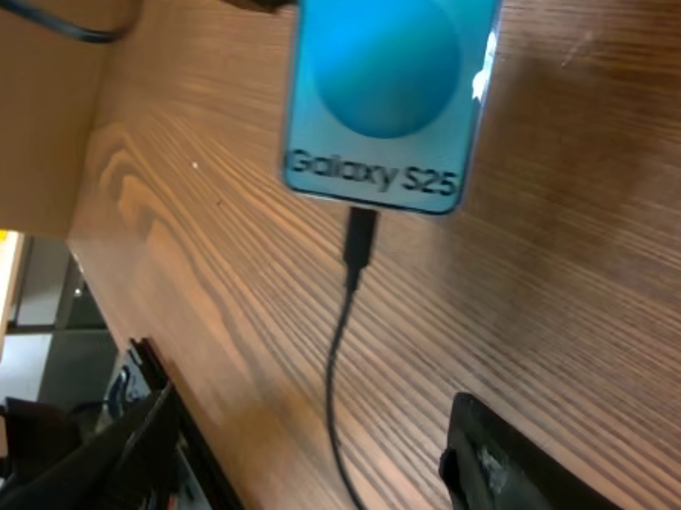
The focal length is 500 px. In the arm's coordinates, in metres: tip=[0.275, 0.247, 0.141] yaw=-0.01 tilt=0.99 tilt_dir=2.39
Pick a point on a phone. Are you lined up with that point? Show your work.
Phone: pixel (394, 83)
Where the gripper would land if lowered straight down: (600, 366)
Offset right in the image ≈ -0.029 m
Offset up in the image ≈ 0.100 m
Image right, in the arm's axes = (cos(yaw), sin(yaw)) = (cos(-0.01), sin(-0.01)) = (1.000, -0.010)
Image up, in the arm's axes = (-sin(yaw), cos(yaw)) = (0.010, 1.000)
Move = offset right × image right + offset up × image up = -0.029 × (1.000, -0.010) + 0.100 × (0.010, 1.000) = (-0.028, 0.100) m
Target = tip + move = (0.275, 0.247) + (-0.028, 0.100) = (0.247, 0.347) m
Distance to move = √((-0.028)² + 0.100²) = 0.104 m
Lined up (within 0.02 m)? 0.104 ≥ 0.02, so no
